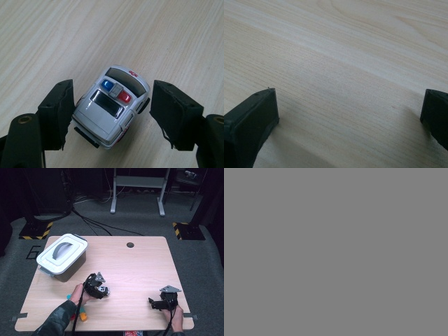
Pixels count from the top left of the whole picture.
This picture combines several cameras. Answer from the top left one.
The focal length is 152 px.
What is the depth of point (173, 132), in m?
0.077
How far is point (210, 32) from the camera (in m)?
0.154
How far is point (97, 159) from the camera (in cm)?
11.9
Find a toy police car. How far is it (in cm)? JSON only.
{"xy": [111, 106], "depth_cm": 9.6}
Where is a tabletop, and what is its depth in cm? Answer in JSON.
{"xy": [23, 42], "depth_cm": 15.3}
